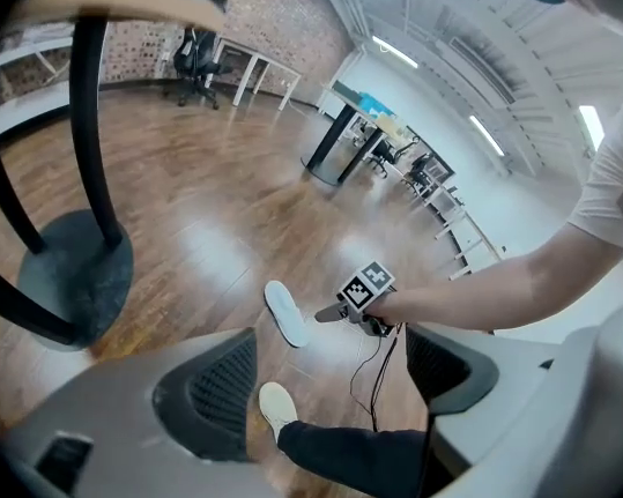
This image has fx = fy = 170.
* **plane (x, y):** not in the image
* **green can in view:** no
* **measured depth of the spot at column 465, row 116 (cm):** 315.5
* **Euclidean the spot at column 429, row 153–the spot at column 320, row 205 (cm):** 551.7
